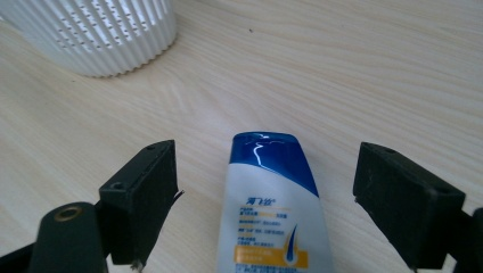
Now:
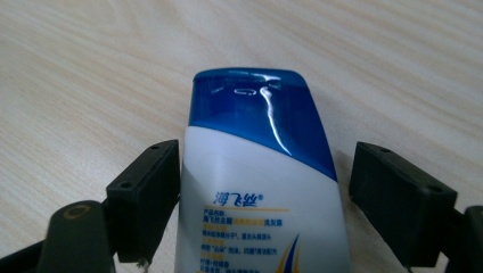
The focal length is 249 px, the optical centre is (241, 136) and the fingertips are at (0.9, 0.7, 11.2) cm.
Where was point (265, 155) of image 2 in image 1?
[275, 177]
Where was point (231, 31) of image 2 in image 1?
[252, 114]
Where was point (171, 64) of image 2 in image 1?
[212, 132]
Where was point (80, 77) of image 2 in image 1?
[152, 138]
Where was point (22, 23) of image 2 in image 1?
[119, 105]
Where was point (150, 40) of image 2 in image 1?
[200, 117]
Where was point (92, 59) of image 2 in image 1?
[161, 128]
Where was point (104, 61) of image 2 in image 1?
[169, 129]
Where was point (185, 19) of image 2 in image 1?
[222, 106]
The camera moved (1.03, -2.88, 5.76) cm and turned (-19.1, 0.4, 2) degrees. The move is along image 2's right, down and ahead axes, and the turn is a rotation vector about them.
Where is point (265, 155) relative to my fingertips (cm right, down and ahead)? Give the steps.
In image 1: (275, 177)
Lens distortion: small
With the camera's turn undone = (275, 177) rotated by (19.1, -0.4, -2) degrees = (273, 92)
Disparity in y = 92 - 155 = -63 px
Pixels from centre = 92 - 136 = -44 px
Depth = (focal length · move down - pixels from centre · move ahead) / disparity = (249 · (-2.88) - (-44) · 5.76) / (-63) = (-717.12 - (-253.44)) / (-63) = -463.68 / (-63) = 7.4 cm
Right of the camera = (x - centre x) · depth / focal length = (265 - 241) · 7.4 / 249 = 0.7 cm
Down from the camera = (y - centre y) · depth / focal length = (155 - 136) · 7.4 / 249 = 0.6 cm
Offset = (right, down, depth) - fingertips = (0.7, 0.6, 7.4) - (0.9, 0.7, 11.2) = (-0.2, -0.1, -3.8) cm
Between the fingers? maybe
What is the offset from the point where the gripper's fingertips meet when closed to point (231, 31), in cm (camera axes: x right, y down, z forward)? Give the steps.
In image 1: (252, 114)
Lens distortion: small
With the camera's turn undone = (252, 114) rotated by (19.1, -0.4, -2) degrees = (249, 24)
Disparity in x = 249 - 231 = 18 px
Pixels from centre = 249 - 241 = 8 px
Depth = (focal length · move right - pixels from centre · move ahead) / disparity = (249 · 1.03 - 8 · 5.76) / 18 = (256.47 - 46.08) / 18 = 210.39 / 18 = 11.7 cm
Right of the camera = (x - centre x) · depth / focal length = (231 - 241) · 11.7 / 249 = -0.5 cm
Down from the camera = (y - centre y) · depth / focal length = (31 - 136) · 11.7 / 249 = -4.9 cm
Offset = (right, down, depth) - fingertips = (-0.5, -4.9, 11.7) - (0.9, 0.7, 11.2) = (-1.4, -5.6, 0.5) cm
Between the fingers? no
